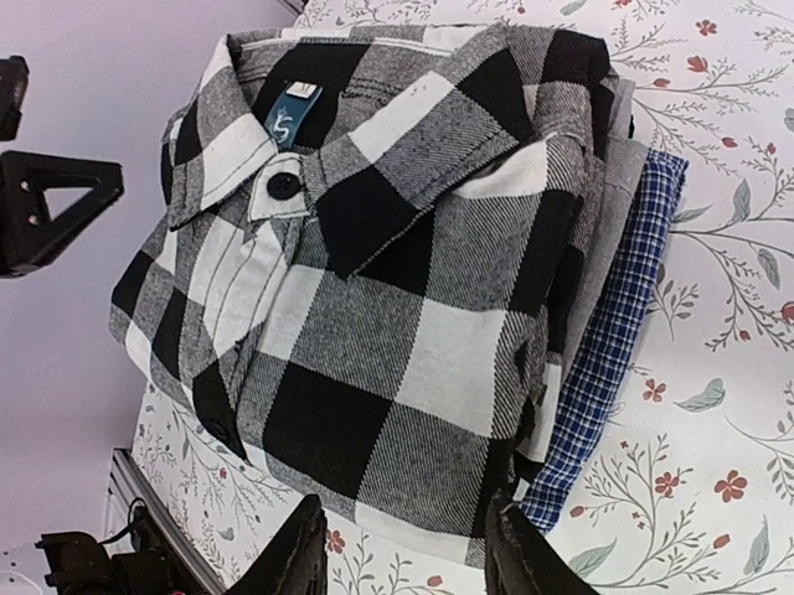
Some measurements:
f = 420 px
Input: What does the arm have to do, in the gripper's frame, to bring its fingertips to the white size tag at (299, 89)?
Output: 4.4 cm to the left, then 9.7 cm up, then 12.5 cm forward
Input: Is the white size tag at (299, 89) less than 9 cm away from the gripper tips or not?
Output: No
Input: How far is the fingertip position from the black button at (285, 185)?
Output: 12.1 cm
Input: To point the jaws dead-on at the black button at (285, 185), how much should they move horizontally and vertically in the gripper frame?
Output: 4.4 cm to the left, then 6.0 cm up
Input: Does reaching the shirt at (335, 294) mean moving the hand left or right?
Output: Left
